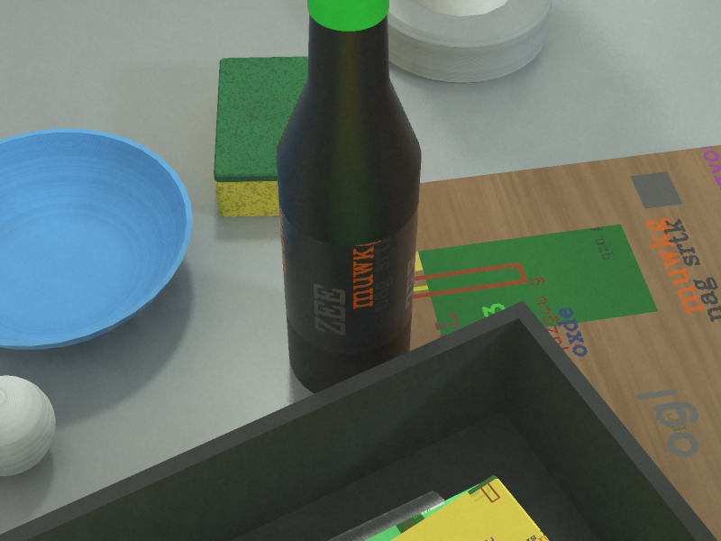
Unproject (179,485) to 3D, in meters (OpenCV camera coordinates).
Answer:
(-0.072, 0.086, 0.490)

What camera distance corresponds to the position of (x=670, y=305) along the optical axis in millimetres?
634

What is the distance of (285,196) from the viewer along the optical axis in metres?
0.505

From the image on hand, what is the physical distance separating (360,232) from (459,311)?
0.473ft

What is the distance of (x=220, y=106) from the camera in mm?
681

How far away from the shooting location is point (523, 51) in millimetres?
739

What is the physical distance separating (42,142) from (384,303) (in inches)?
9.25

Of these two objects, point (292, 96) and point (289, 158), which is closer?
point (289, 158)

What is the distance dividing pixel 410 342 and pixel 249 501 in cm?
13.2

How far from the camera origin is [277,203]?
2.180ft

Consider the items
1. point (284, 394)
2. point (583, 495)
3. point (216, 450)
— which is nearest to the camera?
point (216, 450)

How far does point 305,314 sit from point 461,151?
7.78 inches

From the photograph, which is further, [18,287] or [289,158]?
[18,287]

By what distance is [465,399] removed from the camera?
0.561m

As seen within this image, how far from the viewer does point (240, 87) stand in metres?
0.692

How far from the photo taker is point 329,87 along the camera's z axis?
46.2 centimetres

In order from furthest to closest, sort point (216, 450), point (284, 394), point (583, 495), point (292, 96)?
point (292, 96), point (284, 394), point (583, 495), point (216, 450)

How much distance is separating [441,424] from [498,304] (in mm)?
93

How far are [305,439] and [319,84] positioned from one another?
150 millimetres

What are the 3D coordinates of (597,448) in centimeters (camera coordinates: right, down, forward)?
(9.8, 7.4, 51.2)

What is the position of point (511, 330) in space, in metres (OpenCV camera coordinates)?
(0.066, 0.026, 0.537)

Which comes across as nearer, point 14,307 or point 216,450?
point 216,450

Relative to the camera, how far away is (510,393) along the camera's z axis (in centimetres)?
57.2
